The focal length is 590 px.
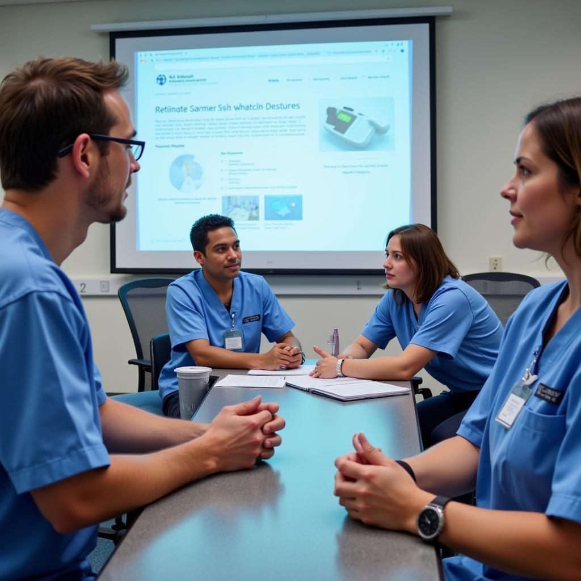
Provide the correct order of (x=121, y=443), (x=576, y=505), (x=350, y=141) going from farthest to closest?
(x=350, y=141)
(x=121, y=443)
(x=576, y=505)

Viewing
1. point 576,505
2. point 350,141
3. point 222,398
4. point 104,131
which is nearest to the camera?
point 576,505

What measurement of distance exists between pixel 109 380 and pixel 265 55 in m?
2.47

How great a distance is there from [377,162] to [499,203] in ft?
2.74

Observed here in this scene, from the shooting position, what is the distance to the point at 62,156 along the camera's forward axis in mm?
1054

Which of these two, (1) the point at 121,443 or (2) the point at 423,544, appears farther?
(1) the point at 121,443

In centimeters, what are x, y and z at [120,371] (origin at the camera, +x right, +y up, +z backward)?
(-120, -58, -420)

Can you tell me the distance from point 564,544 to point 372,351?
200cm

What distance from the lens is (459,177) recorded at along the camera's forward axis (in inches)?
152

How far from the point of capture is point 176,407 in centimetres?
237

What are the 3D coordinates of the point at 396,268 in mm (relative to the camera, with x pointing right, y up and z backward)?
(443, 92, -2490)

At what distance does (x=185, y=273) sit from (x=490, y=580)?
3.25 meters

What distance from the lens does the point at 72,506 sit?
0.88 m

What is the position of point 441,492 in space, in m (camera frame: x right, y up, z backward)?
(0.30, -0.40, -1.17)

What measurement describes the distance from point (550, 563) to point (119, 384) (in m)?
3.73

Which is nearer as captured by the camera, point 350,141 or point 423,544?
point 423,544

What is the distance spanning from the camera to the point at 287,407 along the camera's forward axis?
5.79ft

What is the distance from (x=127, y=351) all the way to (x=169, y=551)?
345 centimetres

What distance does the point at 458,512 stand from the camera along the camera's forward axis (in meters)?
0.94

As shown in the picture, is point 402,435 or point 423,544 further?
point 402,435

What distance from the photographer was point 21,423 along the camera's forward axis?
85 centimetres

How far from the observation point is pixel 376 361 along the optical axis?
7.17ft

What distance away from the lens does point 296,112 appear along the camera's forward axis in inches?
155
